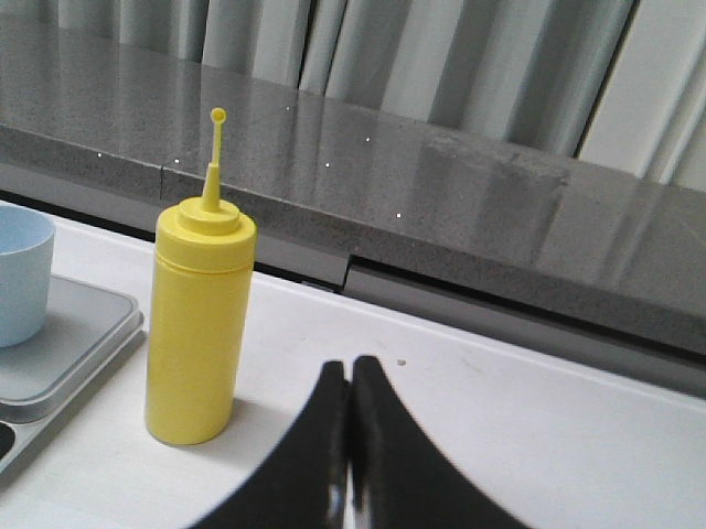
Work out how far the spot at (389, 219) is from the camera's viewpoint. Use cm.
It's roughly 59.5 centimeters from the lens.

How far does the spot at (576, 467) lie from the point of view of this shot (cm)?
Roughly 45.1 centimeters.

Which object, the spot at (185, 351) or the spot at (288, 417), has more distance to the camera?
The spot at (288, 417) is further.

